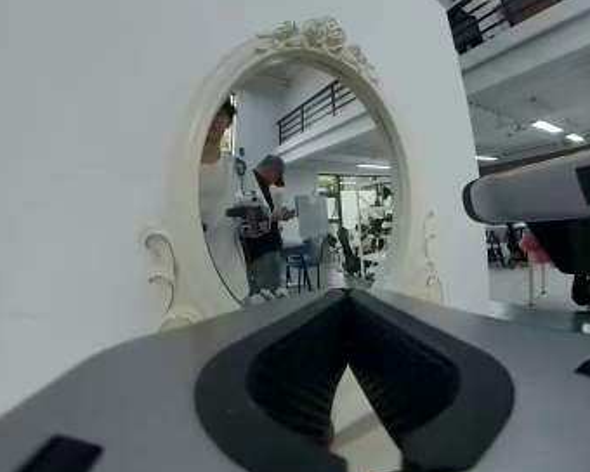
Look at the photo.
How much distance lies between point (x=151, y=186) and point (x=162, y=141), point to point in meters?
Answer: The distance is about 0.070 m.
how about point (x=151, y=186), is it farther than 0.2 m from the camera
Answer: yes
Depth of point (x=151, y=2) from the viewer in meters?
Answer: 0.334 m or so.
